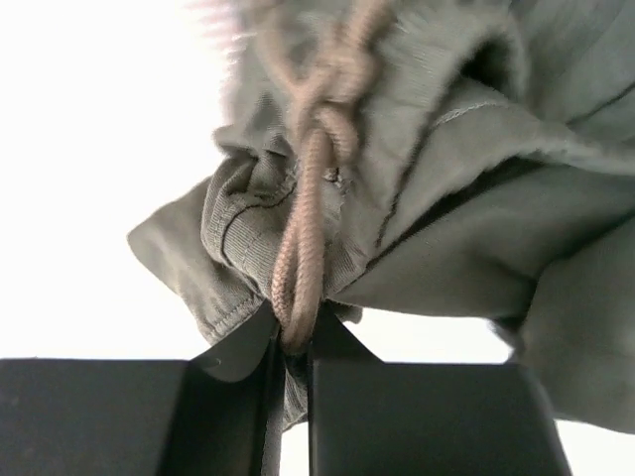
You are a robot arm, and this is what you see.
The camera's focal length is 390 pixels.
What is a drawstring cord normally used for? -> It is used to tighten or fasten a garment or bag.
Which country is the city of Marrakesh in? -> Morocco
Tell me how far it is between the shorts at pixel (446, 228) and point (465, 324). Measure in m. -> 0.134 metres
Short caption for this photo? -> Gripper holding grey-green fabric with a cord
How far does point (371, 206) lie from the point of view of this shot? Measure in m. -> 0.128 metres
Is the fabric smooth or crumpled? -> The fabric is crumpled and bunched up.
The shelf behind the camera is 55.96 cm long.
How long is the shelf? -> The shelf is 55.96 cm long.
What's the range from the camera to the shorts at pixel (446, 228)? Measure in m. -> 0.142 metres
